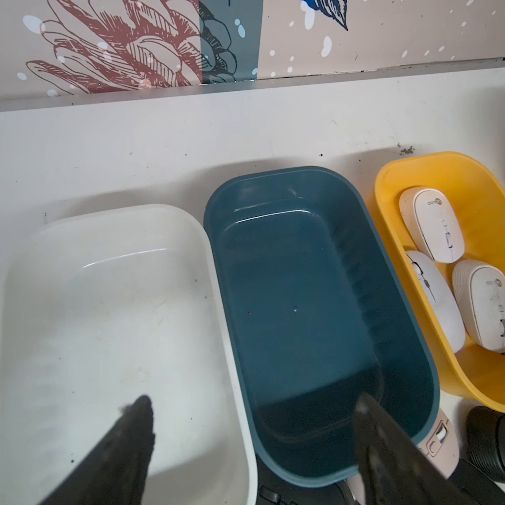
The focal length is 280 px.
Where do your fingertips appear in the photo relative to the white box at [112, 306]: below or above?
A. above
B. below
B
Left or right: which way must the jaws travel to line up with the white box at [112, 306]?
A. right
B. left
B
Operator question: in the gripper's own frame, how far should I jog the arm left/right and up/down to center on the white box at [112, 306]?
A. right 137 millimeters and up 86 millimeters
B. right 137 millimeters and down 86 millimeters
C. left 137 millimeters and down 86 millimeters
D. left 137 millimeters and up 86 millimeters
C
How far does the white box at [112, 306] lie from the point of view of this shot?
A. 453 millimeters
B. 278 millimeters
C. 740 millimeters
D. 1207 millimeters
B
